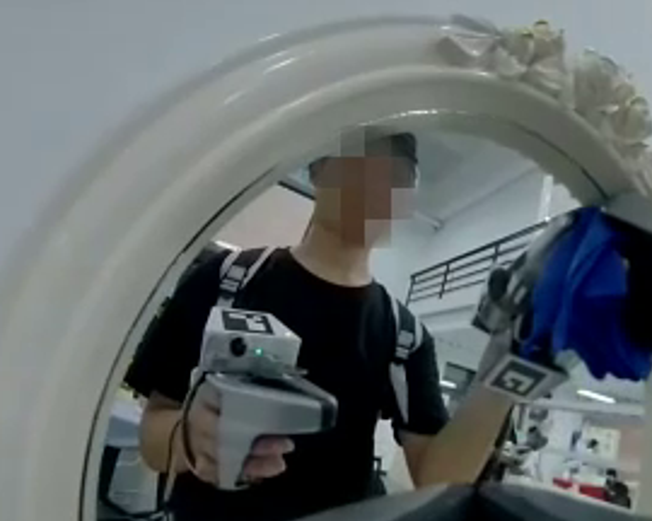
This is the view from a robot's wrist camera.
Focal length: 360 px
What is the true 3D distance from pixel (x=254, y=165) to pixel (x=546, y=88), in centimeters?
19.8 cm

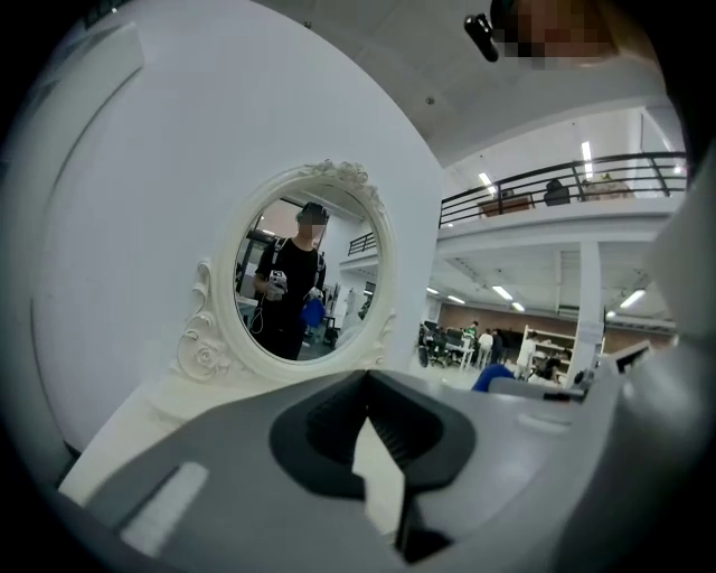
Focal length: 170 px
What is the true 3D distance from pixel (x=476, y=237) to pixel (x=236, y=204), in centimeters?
291.8 cm

